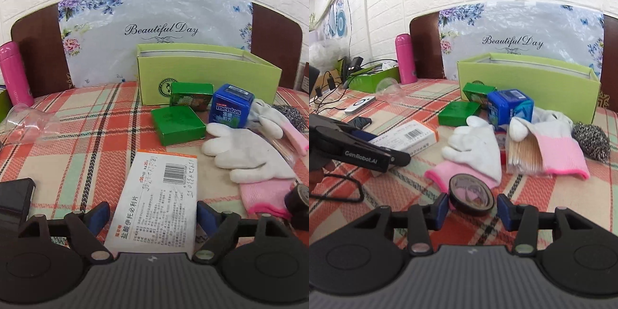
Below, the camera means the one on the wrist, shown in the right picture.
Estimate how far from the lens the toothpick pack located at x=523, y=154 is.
19.3 centimetres

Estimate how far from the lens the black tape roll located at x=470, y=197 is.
13.3 centimetres

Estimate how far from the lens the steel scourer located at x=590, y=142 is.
19.7 centimetres

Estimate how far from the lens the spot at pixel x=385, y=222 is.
7.3 centimetres

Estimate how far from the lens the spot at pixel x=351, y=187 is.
20.0 centimetres

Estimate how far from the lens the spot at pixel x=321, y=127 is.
12.8 centimetres

